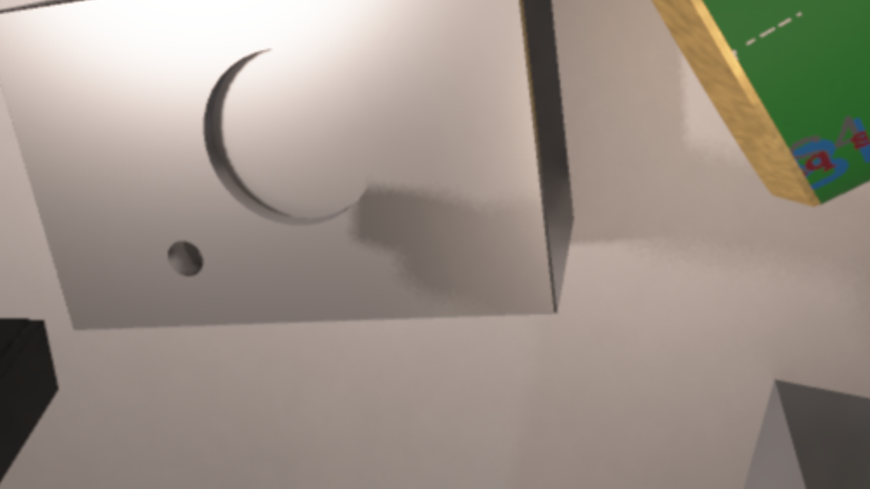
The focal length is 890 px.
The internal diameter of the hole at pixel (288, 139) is 1.2 inches.
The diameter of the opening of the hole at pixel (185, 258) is 0.3 inches.
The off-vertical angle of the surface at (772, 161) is 36°.
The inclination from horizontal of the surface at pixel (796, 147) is 27°.
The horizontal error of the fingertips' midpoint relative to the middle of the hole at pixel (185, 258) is 2.4 inches.
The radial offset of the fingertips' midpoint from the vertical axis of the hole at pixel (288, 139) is 1.6 inches.
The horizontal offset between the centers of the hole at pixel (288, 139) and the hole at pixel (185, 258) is 1.2 inches.
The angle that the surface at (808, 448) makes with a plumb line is 0°.
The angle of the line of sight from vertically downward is 25°.
